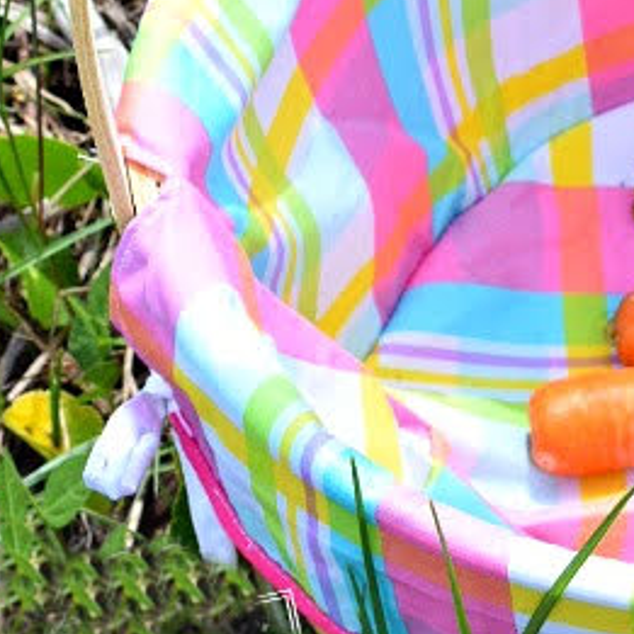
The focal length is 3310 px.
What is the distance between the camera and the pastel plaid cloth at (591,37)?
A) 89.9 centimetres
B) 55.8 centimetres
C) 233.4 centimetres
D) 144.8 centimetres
A
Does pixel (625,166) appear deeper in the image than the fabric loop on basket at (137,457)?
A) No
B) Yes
B
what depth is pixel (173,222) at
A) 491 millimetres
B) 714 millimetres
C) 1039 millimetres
B
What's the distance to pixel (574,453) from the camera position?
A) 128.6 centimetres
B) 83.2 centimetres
B
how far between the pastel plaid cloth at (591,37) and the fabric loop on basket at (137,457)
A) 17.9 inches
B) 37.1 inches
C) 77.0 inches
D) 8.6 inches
D
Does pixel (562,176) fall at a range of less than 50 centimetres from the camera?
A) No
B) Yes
A
